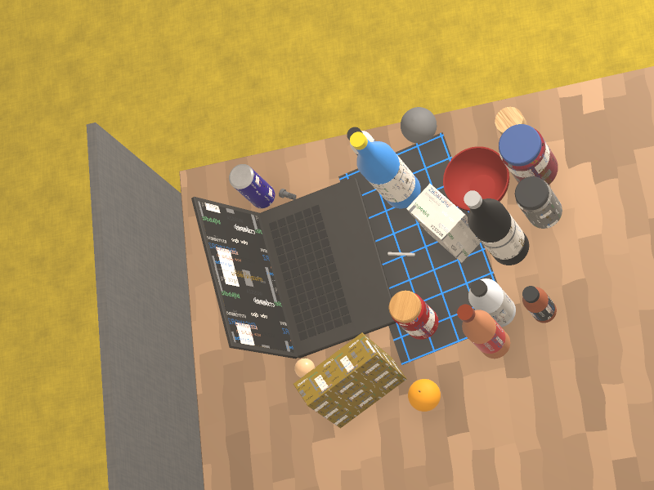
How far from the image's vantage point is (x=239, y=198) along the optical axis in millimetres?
4058

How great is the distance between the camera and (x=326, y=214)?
13.025 ft

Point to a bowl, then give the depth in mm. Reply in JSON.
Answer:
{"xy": [476, 175], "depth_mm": 3899}

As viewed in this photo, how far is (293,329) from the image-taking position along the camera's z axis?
3918 millimetres

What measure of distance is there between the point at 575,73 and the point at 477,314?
1449mm

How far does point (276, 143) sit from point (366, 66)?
12.08 inches

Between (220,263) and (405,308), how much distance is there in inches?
15.12

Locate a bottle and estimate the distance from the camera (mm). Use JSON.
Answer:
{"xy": [492, 300], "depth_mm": 3675}

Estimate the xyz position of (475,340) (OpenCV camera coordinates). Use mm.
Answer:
(276, 177, 3654)

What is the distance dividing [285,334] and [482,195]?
0.478m

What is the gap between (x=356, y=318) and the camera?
3882 mm

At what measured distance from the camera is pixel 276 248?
13.063 feet

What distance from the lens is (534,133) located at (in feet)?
12.229

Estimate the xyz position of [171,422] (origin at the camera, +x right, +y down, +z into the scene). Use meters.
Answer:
(-0.313, 0.357, 3.943)

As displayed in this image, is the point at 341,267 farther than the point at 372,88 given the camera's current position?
No

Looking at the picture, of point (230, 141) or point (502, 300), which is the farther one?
point (230, 141)

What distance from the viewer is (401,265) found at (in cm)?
389.8

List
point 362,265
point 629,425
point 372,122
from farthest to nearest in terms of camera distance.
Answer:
point 372,122
point 362,265
point 629,425

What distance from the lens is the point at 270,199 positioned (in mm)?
4012
